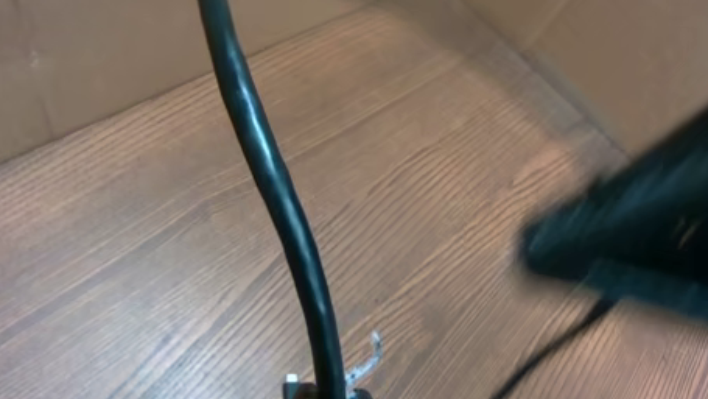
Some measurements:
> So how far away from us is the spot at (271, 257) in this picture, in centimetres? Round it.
Around 58 cm.
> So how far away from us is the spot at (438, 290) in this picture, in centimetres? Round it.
Around 63 cm.
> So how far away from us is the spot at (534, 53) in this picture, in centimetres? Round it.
Around 94 cm.
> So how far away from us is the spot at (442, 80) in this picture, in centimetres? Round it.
Around 84 cm.
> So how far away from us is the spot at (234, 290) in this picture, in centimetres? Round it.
Around 54 cm.
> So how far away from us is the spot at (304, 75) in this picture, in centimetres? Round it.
Around 74 cm.
